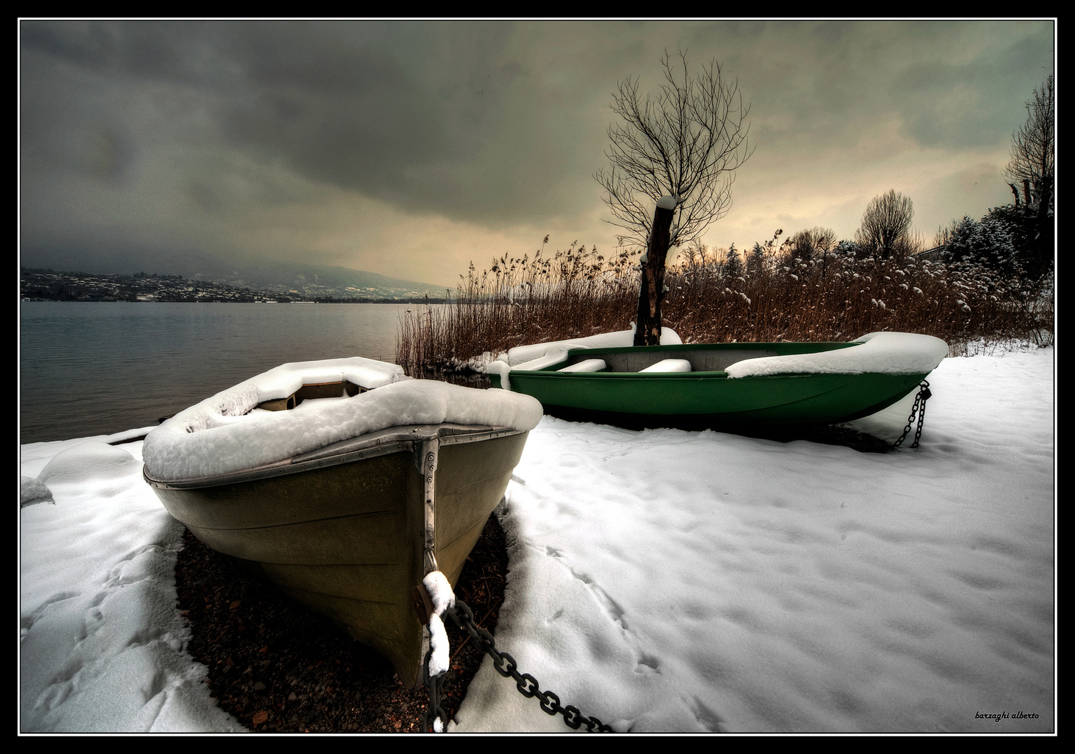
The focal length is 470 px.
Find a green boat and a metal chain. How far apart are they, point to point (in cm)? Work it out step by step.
Green boat: at (726, 381), depth ≈ 341.1 cm
Metal chain: at (519, 678), depth ≈ 140.9 cm
Difference in the image plane ≈ 167.9 cm
Depth difference = 341.1 − 140.9 = 200.2 cm
Total distance = √(difference in the image plane² + depth difference²) = √(167.9² + 200.2²) = 261.3 cm
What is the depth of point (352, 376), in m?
3.263
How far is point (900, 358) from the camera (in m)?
2.933
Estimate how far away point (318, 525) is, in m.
1.578
